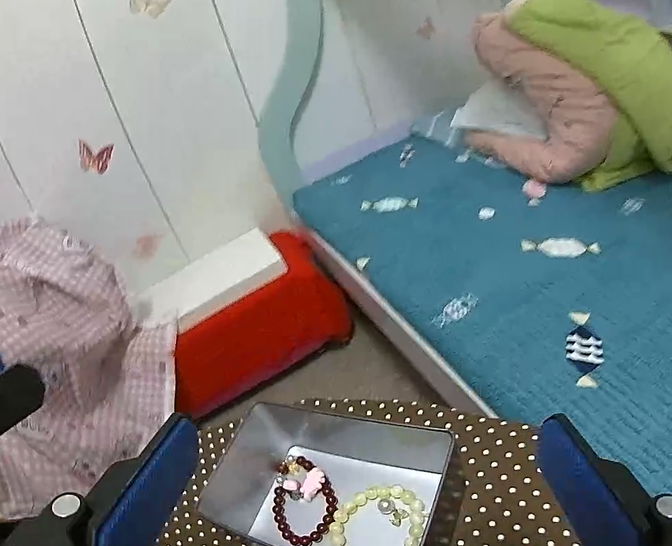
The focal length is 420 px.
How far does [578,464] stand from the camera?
80mm

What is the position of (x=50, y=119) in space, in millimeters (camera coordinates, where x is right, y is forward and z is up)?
(-894, 1036, 488)

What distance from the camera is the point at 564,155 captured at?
93.2 centimetres

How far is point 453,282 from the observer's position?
0.850 metres

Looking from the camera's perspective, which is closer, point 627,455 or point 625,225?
point 627,455

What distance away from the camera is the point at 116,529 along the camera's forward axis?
0.213ft

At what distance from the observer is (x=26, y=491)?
22.46 inches

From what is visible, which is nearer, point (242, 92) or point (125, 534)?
point (125, 534)

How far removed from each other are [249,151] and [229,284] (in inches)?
18.27

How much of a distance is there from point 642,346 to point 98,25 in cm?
157.2

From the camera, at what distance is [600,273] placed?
2.371 ft

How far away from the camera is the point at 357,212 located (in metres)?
1.213

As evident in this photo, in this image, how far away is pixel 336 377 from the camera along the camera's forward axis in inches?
51.68

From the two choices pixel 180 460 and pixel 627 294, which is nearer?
pixel 180 460

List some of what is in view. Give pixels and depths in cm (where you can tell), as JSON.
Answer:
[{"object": "red box", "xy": [257, 333], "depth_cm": 123.4}, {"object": "dark red bead bracelet", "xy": [306, 505]}, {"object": "cream bead bracelet", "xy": [377, 531]}, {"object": "open metal tin", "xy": [243, 470], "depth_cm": 26.7}]

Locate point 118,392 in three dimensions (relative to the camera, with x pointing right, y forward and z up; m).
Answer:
(-0.622, 1.055, -0.325)

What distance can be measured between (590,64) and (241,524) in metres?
1.126

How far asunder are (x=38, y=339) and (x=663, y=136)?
1.560 meters
